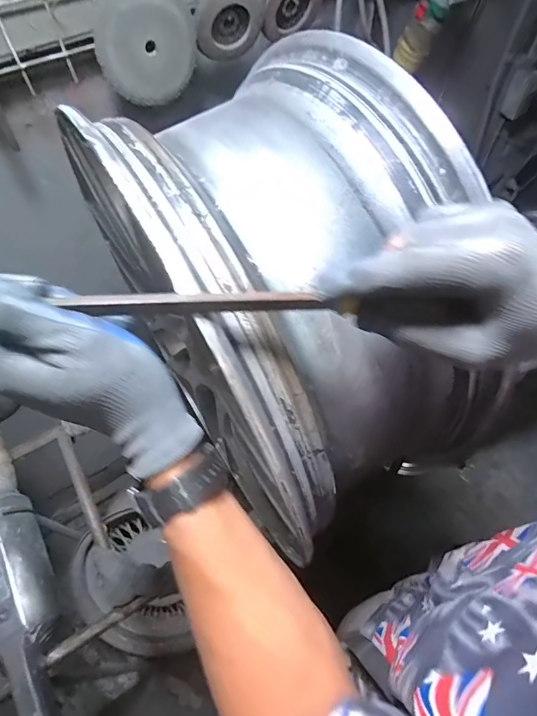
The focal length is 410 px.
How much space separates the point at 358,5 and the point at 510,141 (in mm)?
776

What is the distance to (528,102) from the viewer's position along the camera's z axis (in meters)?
1.059

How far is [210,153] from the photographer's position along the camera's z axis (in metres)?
0.341

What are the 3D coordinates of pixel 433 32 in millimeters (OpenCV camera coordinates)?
(296, -580, 750)

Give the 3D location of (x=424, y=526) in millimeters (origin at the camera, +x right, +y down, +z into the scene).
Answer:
(470, 508, 1200)

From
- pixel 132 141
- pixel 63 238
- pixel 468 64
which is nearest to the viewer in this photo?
pixel 132 141

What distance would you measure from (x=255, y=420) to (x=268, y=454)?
0.026m

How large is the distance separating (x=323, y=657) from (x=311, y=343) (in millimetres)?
214

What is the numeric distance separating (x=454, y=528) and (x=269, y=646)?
113.5 cm

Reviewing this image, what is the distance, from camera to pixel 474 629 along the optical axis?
0.249m

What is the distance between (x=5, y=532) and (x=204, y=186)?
53.3 centimetres

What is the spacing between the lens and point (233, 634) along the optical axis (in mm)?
248

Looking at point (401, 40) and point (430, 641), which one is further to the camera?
point (401, 40)

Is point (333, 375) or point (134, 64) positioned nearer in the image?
point (333, 375)

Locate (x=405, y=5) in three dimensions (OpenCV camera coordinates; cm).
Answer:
(23.7, -60.8, 72.8)

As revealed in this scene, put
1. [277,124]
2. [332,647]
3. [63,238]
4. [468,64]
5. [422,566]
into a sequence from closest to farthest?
[332,647] → [277,124] → [63,238] → [468,64] → [422,566]

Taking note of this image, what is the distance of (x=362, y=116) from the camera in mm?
336

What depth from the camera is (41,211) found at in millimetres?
671

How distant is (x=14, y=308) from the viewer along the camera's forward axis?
20.9 centimetres

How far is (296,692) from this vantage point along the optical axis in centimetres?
23.9

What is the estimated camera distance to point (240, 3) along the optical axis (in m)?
0.544

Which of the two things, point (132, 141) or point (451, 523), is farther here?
point (451, 523)

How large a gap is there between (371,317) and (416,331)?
1.18 inches
